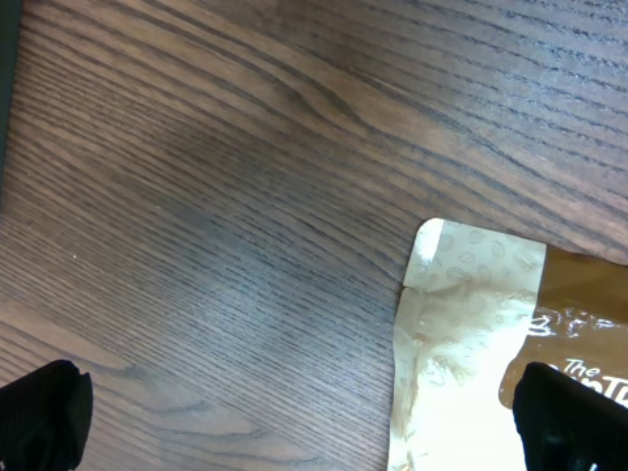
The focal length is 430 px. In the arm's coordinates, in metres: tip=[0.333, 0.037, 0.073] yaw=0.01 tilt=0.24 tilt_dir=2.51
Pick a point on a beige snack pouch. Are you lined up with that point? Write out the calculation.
Beige snack pouch: at (512, 302)
Spot straight below the gripper: (325, 258)
Offset right in the image ~ 0.071 m
Offset up in the image ~ -0.010 m
Image right, in the arm's axes = (cos(yaw), sin(yaw)) = (cos(0.01), sin(0.01)) = (1.000, 0.010)
Image up, in the arm's axes = (-sin(yaw), cos(yaw)) = (-0.010, 1.000)
Move = offset right * image right + offset up * image up = 0.071 * (1.000, 0.010) + (-0.010) * (-0.010, 1.000) = (0.071, -0.009) m
Target = tip + move = (0.333, 0.037) + (0.071, -0.009) = (0.404, 0.028) m
Length of the move = sqrt(0.071**2 + (-0.009)**2) = 0.072 m
Lined up (within 0.02 m)? 0.072 >= 0.02, so no
